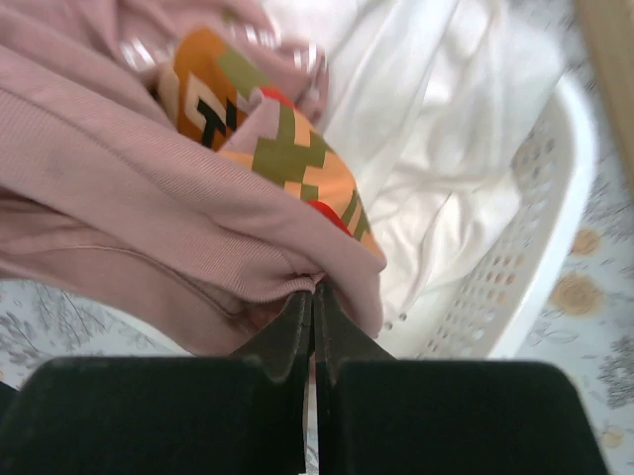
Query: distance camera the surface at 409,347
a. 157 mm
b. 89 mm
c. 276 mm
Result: c
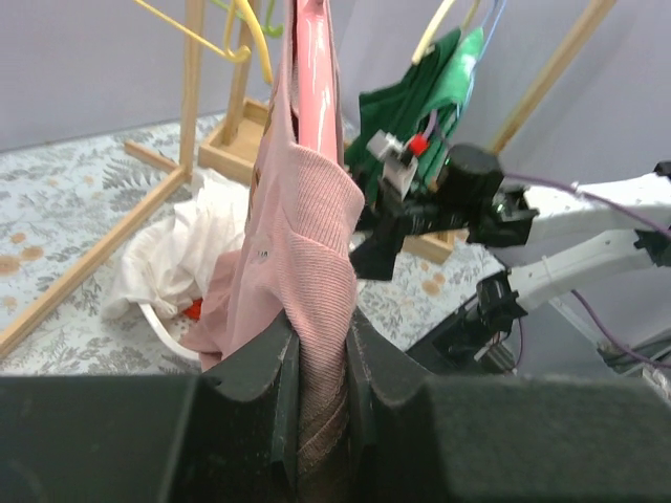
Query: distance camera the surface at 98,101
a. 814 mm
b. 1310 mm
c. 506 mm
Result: a
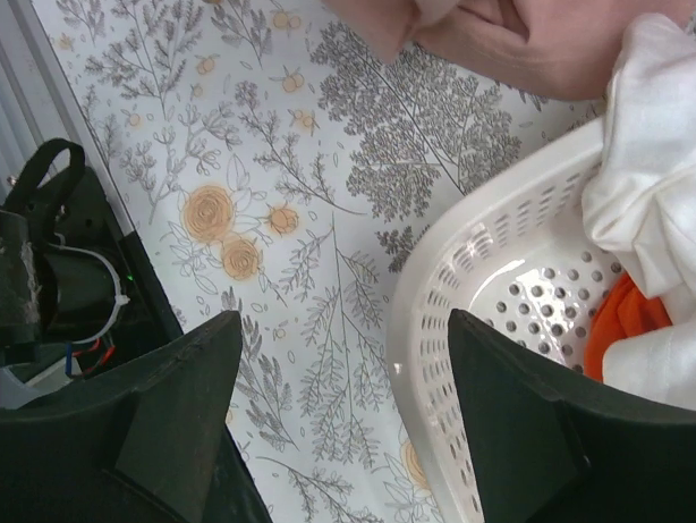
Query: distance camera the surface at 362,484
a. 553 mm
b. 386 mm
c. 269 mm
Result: c
